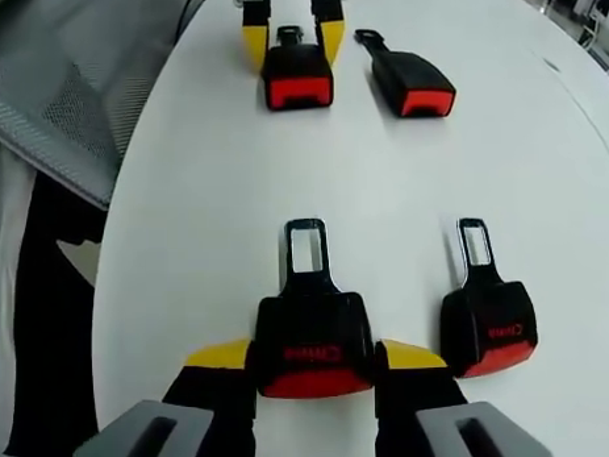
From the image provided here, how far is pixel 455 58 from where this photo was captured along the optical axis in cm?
24.8

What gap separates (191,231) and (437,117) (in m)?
0.207

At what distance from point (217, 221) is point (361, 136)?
0.115 metres

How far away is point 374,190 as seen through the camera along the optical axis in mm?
170

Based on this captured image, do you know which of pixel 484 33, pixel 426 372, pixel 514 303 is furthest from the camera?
pixel 484 33

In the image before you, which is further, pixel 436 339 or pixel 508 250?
pixel 508 250

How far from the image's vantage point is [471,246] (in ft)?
0.490

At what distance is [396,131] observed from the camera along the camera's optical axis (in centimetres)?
19.4

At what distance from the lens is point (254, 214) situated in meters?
0.162

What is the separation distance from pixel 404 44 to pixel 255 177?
244 millimetres

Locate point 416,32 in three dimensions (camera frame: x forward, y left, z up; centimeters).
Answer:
(27.2, -14.5, 25.1)

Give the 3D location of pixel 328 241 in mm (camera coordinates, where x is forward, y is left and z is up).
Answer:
(154, -13, -7)

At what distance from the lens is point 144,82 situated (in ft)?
0.800

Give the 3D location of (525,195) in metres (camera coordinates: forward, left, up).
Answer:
(0.172, -0.178, 0.026)

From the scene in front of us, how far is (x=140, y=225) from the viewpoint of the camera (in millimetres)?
158

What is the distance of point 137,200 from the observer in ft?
0.546

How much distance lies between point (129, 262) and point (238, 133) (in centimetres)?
11.7

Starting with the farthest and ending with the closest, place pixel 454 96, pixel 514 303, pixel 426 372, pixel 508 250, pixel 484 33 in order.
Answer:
pixel 484 33
pixel 454 96
pixel 508 250
pixel 514 303
pixel 426 372

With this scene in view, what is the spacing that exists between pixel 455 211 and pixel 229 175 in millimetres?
150

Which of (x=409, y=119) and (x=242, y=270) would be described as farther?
(x=409, y=119)

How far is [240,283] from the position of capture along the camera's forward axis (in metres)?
0.143

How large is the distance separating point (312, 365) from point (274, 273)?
56 millimetres

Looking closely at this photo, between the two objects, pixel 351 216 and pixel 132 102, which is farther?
pixel 132 102
